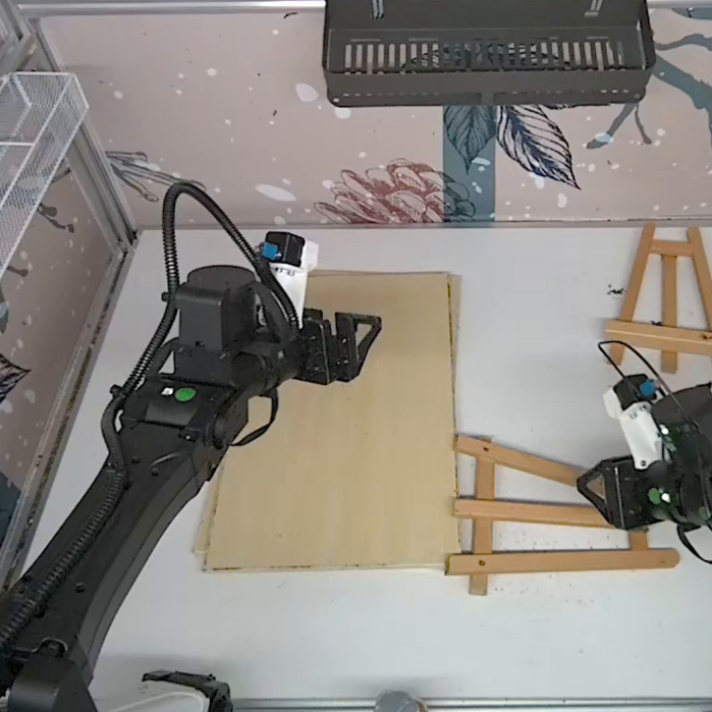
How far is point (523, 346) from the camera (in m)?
1.069
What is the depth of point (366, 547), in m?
0.869
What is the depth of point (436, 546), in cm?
87.4
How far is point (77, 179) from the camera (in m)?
1.148
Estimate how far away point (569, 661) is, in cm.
81.8
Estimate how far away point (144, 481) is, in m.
0.516
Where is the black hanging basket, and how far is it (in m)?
(596, 50), 0.953 m
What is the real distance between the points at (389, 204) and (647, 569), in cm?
68.6
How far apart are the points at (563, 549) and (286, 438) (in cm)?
37.2
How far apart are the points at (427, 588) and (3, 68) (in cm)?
82.1
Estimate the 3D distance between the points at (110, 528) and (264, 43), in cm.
74.3
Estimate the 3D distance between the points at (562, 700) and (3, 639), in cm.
59.3
